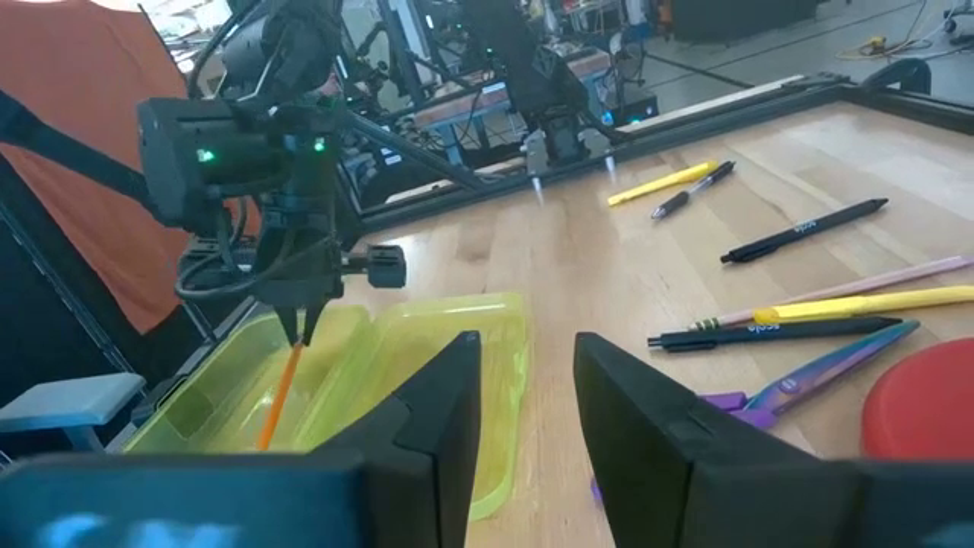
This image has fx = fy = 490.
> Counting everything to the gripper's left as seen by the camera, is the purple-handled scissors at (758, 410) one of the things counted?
no
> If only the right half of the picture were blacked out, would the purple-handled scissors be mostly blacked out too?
yes
